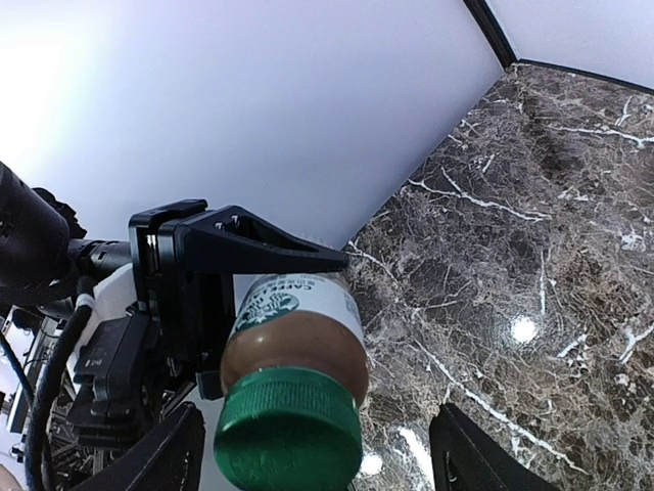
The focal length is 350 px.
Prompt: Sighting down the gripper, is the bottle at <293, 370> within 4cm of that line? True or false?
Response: true

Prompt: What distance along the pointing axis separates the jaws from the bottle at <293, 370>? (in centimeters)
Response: 0.9cm

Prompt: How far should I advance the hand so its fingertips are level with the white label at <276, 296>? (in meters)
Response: 0.051m

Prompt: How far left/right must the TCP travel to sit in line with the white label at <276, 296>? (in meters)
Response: left 0.017m

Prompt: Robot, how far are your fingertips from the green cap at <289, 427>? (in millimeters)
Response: 16mm

